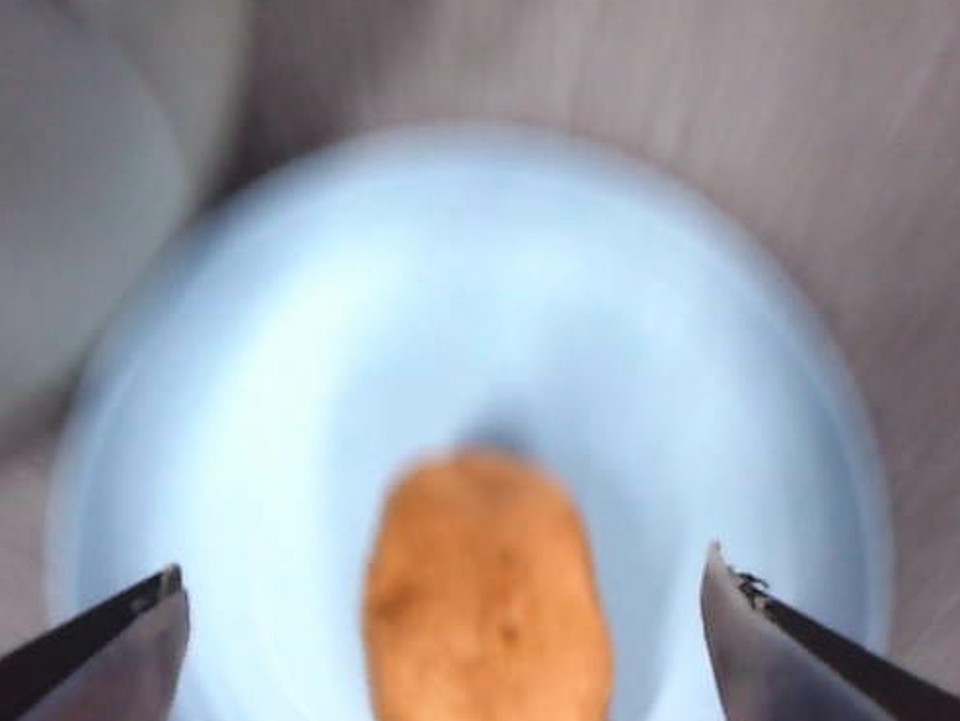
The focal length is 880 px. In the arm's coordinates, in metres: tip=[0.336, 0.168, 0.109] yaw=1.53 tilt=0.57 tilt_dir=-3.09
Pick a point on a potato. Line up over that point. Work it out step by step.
Potato: at (487, 659)
Spot straight below the gripper: (459, 592)
Error right in the picture: about 0.006 m
Error up in the picture: about -0.014 m
Picture right, in the arm's axes = (cos(yaw), sin(yaw)) = (cos(1.53), sin(1.53)) = (0.041, 0.999)
Picture up, in the arm's axes = (-sin(yaw), cos(yaw)) = (-0.999, 0.041)
Move = error right * picture right + error up * picture up = 0.006 * (0.041, 0.999) + (-0.014) * (-0.999, 0.041) = (0.014, 0.005) m
Goal = tip + move = (0.336, 0.168) + (0.014, 0.005) = (0.350, 0.173) m
Length of the move = sqrt(0.014^2 + 0.005^2) = 0.015 m
Lined up before the move (within 0.02 m)? 0.015 < 0.02, so yes
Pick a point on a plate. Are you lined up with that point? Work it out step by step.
Plate: at (300, 445)
Spot straight below the gripper: (459, 592)
Error right in the picture: about -0.046 m
Error up in the picture: about 0.038 m
Picture right, in the arm's axes = (cos(yaw), sin(yaw)) = (cos(1.53), sin(1.53)) = (0.041, 0.999)
Picture up, in the arm's axes = (-sin(yaw), cos(yaw)) = (-0.999, 0.041)
Move = error right * picture right + error up * picture up = -0.046 * (0.041, 0.999) + 0.038 * (-0.999, 0.041) = (-0.040, -0.044) m
Goal = tip + move = (0.336, 0.168) + (-0.040, -0.044) = (0.296, 0.124) m
Length of the move = sqrt((-0.040)^2 + (-0.044)^2) = 0.059 m
Lined up (within 0.02 m)? 0.059 >= 0.02, so no
